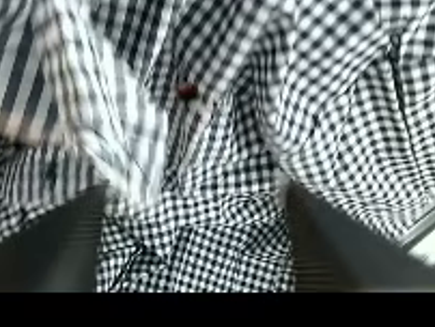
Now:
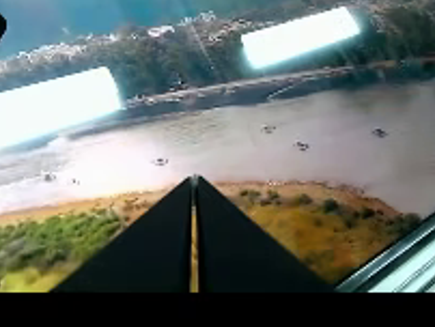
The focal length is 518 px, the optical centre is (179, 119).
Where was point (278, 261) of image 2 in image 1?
on the gripper
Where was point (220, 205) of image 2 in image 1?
on the gripper
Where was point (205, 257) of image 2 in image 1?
on the gripper
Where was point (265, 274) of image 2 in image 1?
on the gripper
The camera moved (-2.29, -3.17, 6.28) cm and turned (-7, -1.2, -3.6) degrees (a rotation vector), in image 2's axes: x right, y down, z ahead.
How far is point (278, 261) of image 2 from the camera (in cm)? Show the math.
Same point in image 1: it moves with the camera, so can't triangulate
Depth by eye ≈ 11.1 cm
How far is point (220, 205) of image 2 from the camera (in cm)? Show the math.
Same point in image 1: it moves with the camera, so can't triangulate
Depth by eye ≈ 13.8 cm
